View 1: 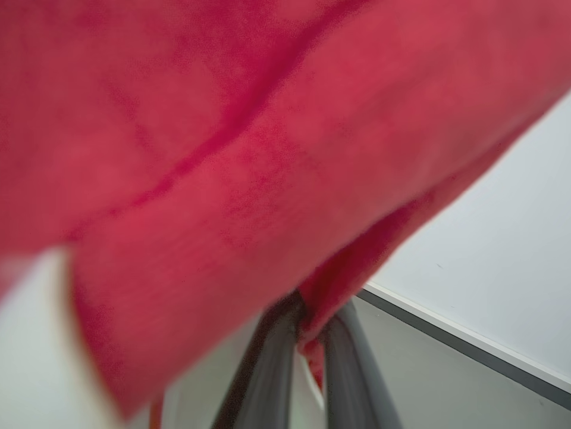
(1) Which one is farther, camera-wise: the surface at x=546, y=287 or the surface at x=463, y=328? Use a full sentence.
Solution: Of the surface at x=546, y=287 and the surface at x=463, y=328, the one sitting further away is the surface at x=463, y=328.
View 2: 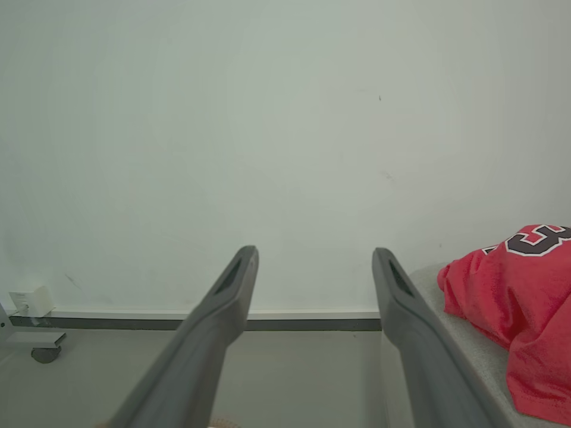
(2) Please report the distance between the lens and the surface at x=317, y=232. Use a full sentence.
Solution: The camera depth at the surface at x=317, y=232 is 709 millimetres.
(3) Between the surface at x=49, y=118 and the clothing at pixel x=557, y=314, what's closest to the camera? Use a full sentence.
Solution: Depth-wise, of the surface at x=49, y=118 and the clothing at pixel x=557, y=314, the nearer is the clothing at pixel x=557, y=314.
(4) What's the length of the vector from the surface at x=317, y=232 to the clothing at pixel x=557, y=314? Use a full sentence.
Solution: The direct distance between the surface at x=317, y=232 and the clothing at pixel x=557, y=314 works out to 528 millimetres.
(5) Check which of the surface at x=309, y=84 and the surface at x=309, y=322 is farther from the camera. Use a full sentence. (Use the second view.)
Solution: Out of the surface at x=309, y=84 and the surface at x=309, y=322, the one further from the camera is the surface at x=309, y=322.
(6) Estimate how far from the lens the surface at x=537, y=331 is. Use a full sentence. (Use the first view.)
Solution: The depth of the surface at x=537, y=331 is 495 millimetres.
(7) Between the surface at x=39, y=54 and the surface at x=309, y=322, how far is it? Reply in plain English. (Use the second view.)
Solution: Straight-line distance, the surface at x=309, y=322 to the surface at x=39, y=54: 889 millimetres.
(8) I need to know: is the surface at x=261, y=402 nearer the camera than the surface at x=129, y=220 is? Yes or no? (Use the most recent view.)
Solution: Yes.
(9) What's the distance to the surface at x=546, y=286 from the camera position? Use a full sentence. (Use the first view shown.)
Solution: From where the picture was taken, the surface at x=546, y=286 is about 464 millimetres away.
